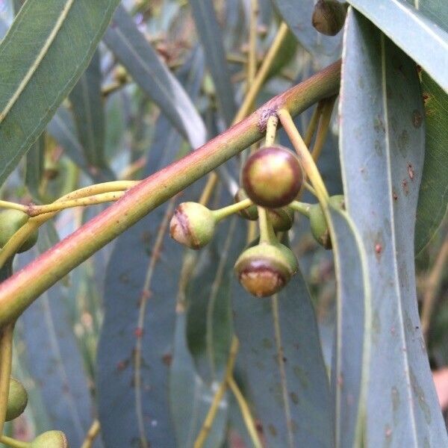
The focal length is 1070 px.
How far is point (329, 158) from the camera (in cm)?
32.4
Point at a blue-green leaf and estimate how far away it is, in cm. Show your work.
Location: (284, 365)
Edge pixels: (242, 241), (303, 446)
Span in pixels = sqrt((303 - 242)^2 + (446 - 241)^2) = 214 px
True span: about 5.2 cm
Distance from the camera = focal length * true span / span in pixels = 1070 * 5.2 / 214 = 26.0 cm
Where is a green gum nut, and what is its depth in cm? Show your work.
Location: (272, 177)
Edge pixels: (263, 206), (281, 146)
Span in pixels = sqrt((281 - 263)^2 + (206 - 146)^2) = 63 px
True span: about 1.1 cm
Distance from the camera = focal length * true span / span in pixels = 1070 * 1.1 / 63 = 18.7 cm
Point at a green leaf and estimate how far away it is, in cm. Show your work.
Location: (349, 330)
Edge pixels: (344, 213), (351, 444)
Span in pixels = sqrt((351 - 344)^2 + (444 - 213)^2) = 231 px
True span: about 3.8 cm
Distance from the camera = focal length * true span / span in pixels = 1070 * 3.8 / 231 = 17.6 cm
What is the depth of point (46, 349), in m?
0.381
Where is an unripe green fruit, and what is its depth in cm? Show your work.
Location: (265, 268)
Edge pixels: (238, 278), (295, 257)
Span in pixels = sqrt((295 - 238)^2 + (278 - 257)^2) = 61 px
True span: about 1.1 cm
Distance from the camera = focal length * true span / span in pixels = 1070 * 1.1 / 61 = 19.3 cm
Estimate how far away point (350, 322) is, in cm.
17.6
